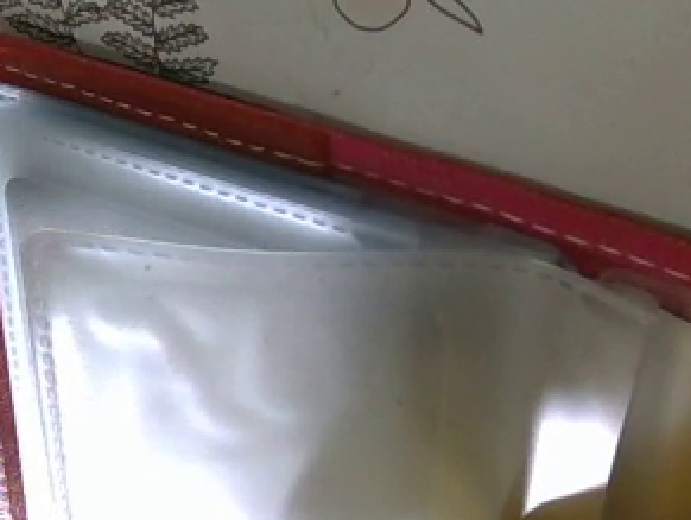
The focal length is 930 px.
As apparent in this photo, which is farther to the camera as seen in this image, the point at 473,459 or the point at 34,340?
the point at 34,340

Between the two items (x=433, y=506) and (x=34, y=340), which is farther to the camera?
(x=34, y=340)

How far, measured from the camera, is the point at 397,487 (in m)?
0.096

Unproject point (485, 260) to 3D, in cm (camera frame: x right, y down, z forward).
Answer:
(1.2, 0.0, 8.1)

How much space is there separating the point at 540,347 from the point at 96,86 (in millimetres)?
58

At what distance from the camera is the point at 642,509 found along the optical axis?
3.24 inches

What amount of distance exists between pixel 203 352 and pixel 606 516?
4.7 centimetres

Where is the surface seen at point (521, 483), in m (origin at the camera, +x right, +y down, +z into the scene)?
(0.017, 0.021, 0.088)

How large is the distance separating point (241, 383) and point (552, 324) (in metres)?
0.039

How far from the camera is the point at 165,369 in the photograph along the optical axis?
0.111m

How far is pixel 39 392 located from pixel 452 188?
2.91 inches

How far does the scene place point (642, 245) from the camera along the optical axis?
7.5cm

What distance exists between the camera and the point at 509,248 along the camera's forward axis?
0.080 m

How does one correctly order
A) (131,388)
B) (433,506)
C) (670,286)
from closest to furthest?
(670,286) → (433,506) → (131,388)

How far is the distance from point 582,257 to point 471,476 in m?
0.026

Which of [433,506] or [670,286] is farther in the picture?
[433,506]

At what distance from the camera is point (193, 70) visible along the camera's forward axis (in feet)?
0.326

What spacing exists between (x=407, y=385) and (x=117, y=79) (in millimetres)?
47

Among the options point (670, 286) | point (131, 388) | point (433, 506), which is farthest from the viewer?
point (131, 388)

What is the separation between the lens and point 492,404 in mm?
86

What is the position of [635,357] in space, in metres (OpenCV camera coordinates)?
(0.024, 0.008, 0.077)

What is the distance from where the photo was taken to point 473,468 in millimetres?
90

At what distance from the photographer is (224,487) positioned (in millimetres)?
113
